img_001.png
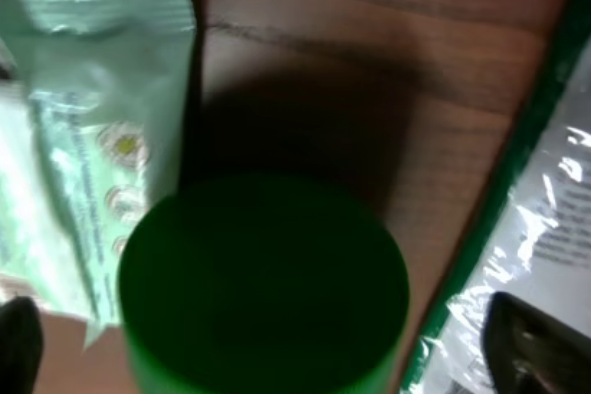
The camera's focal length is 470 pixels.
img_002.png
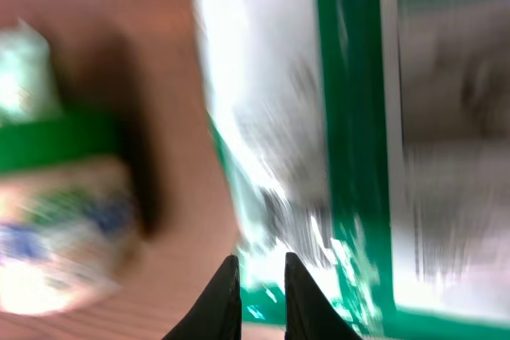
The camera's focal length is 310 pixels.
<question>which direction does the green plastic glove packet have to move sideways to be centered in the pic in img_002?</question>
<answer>left</answer>
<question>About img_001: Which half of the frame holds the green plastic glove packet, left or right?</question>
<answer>left</answer>
